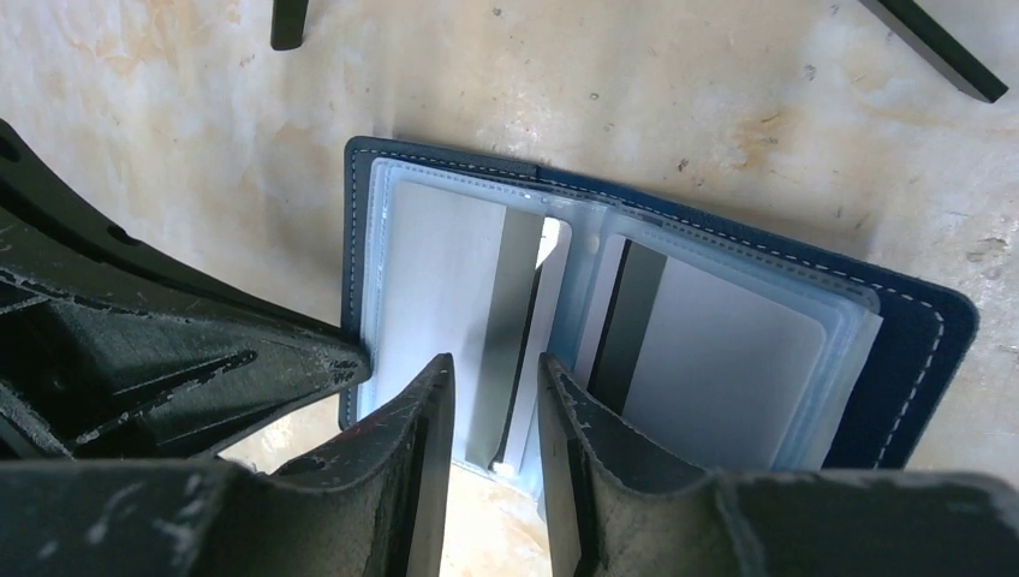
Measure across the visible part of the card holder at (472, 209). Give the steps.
Physical size ≈ 15.5 cm
Opposite edges: (344, 281), (925, 424)
Apparent size = √((925 - 344)² + (424 - 281)²) = 598 px
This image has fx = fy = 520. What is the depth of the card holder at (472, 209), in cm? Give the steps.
Distance = focal length · physical size / apparent size = 520 · 15.5 / 598 = 13.5 cm
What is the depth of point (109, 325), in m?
0.14
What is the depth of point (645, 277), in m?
0.12
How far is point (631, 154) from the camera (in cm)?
13.1
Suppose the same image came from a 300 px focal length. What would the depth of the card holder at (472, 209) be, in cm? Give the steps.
Distance = focal length · physical size / apparent size = 300 · 15.5 / 598 = 7.8 cm
